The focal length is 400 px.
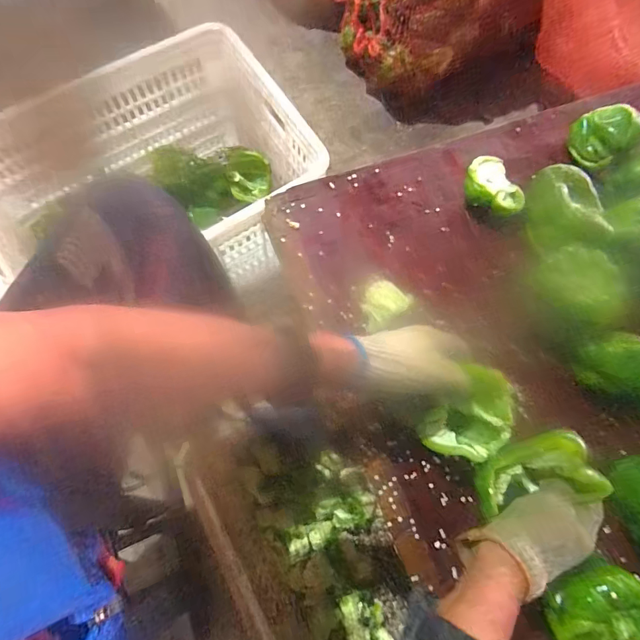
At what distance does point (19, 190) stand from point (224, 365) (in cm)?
67.0

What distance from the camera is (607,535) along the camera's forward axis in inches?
16.36

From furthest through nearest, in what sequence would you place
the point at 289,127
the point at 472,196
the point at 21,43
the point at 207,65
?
the point at 21,43 → the point at 207,65 → the point at 289,127 → the point at 472,196

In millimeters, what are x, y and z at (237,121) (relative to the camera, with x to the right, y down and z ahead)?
(-176, -420, 843)

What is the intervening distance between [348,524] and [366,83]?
0.955 meters

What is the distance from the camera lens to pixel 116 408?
0.893 ft

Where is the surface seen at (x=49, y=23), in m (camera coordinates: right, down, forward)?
(-0.610, -0.668, 0.890)

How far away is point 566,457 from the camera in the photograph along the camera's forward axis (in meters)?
0.335

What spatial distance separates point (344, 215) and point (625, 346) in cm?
33.1

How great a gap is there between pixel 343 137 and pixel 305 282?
2.024 ft

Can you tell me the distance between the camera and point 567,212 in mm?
448

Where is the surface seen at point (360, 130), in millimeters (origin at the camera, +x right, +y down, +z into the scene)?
(94, -448, 949)

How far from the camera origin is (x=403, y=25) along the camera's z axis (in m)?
0.860

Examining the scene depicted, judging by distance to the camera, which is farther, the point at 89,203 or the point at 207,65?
the point at 207,65

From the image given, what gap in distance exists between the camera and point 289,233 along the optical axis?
1.598ft

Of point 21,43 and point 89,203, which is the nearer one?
point 89,203

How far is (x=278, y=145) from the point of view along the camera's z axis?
74.3 cm

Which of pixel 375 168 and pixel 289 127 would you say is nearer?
pixel 375 168

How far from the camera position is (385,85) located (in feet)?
3.072

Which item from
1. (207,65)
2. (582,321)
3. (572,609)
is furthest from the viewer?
(207,65)

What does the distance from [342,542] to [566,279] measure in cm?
53.8

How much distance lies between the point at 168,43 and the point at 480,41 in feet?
2.073

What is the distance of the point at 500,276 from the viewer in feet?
1.510
